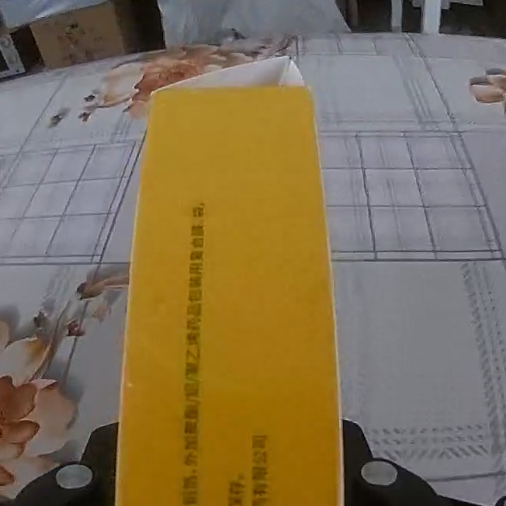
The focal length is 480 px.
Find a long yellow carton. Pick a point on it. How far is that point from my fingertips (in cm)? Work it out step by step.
Where the fingertips would meet: pixel (226, 401), depth ≈ 12.9 cm
Long yellow carton: pixel (229, 487), depth ≈ 5.9 cm
Forward = object depth − fingertip depth = 5.9 − 12.9 = -7.0 cm
Right of the fingertips ≈ 0.0 cm
Down from the fingertips ≈ -0.8 cm
Total distance = √(forward² + right² + down²) = √((-7.0)² + 0.0² + (-0.8)²) = 7.0 cm
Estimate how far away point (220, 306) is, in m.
0.069
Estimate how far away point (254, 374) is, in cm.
6.5
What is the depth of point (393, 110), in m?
0.282
